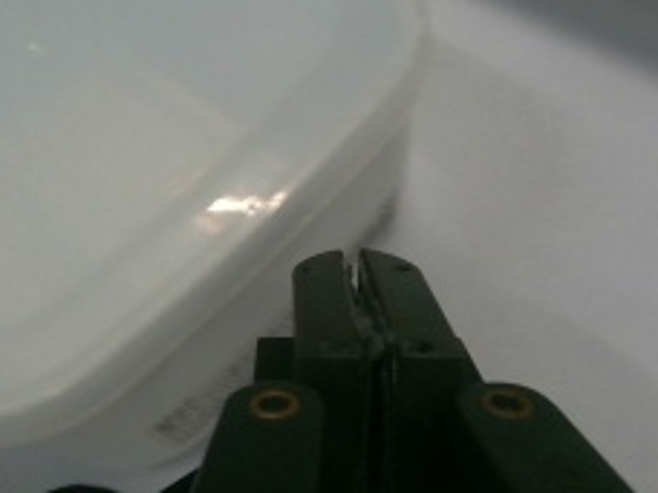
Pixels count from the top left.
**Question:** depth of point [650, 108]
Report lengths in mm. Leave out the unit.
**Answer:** 175

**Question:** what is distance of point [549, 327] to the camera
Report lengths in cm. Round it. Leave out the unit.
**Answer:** 15

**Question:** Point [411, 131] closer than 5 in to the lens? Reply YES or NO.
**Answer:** NO

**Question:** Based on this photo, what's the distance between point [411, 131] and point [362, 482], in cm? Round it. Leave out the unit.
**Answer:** 12

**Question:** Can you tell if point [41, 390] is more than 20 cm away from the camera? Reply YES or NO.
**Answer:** NO

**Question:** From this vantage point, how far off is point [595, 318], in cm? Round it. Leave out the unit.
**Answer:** 15

